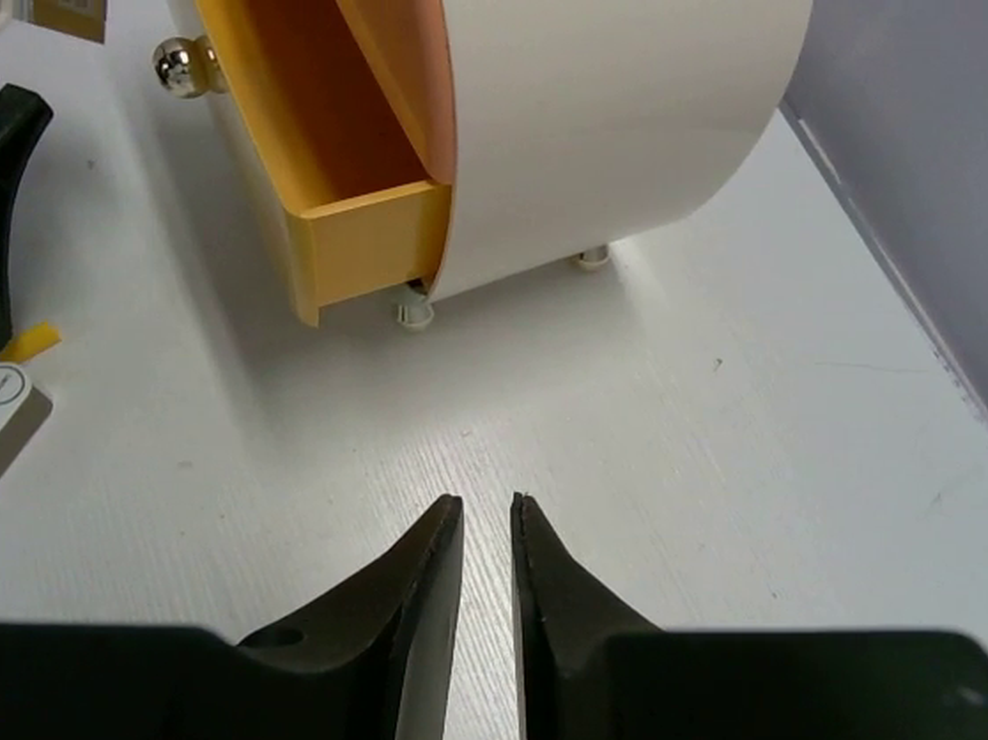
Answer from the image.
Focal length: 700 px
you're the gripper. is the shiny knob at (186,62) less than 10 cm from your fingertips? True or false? False.
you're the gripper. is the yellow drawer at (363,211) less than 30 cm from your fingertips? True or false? True.
